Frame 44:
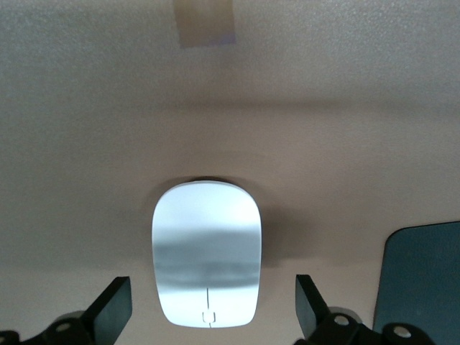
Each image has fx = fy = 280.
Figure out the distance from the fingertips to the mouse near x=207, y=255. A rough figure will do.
Around 2 centimeters, I'd say.

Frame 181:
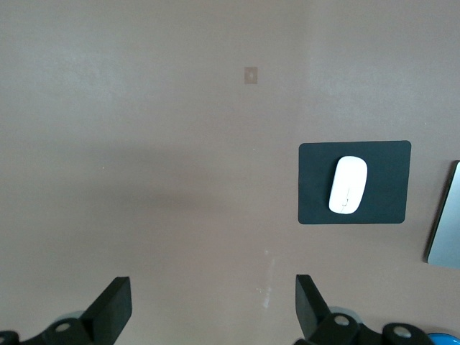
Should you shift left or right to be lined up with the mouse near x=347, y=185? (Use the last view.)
Right.

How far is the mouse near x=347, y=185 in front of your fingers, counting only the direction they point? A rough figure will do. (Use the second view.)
Close to 35 centimeters.

